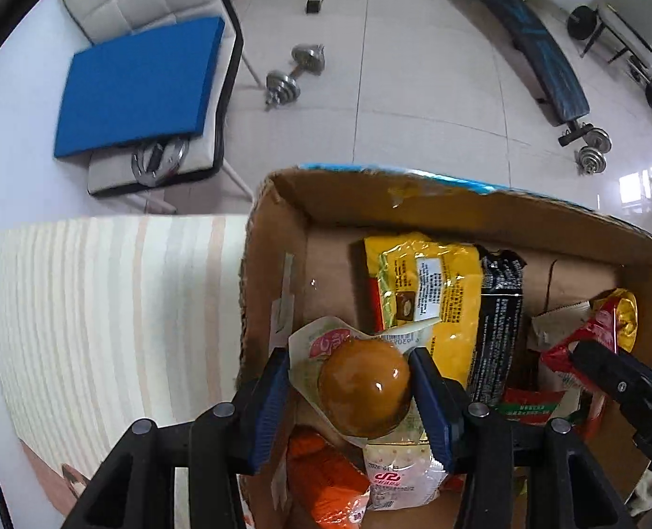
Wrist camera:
Prompt: Are the camera and point (409,497) separated by more than 26 cm?
Response: nope

Prompt: Along the viewing direction, how far away is point (550,429)? (in centimeters) Answer in a sentence.
Response: That's 5.4 cm.

Prompt: Give me the depth of point (135,270). (in centimeters) Answer in a sentence.
Response: Point (135,270) sits about 22.1 cm away.

Prompt: How far back from the lens is point (403,81)? (in centimeters) Answer in a sentence.
Response: I'd say 89.9 cm.

Prompt: Please report the distance between the lens and point (404,146). (in centimeters) Answer in a sentence.
Response: It's 89.7 cm away.

Prompt: Is the gap between the camera and point (163,104) smaller than 20 cm?
Response: nope

Prompt: Say how far point (163,104) is from point (404,146). (in centimeters) Tell me briefly.
Response: ~74.4 cm

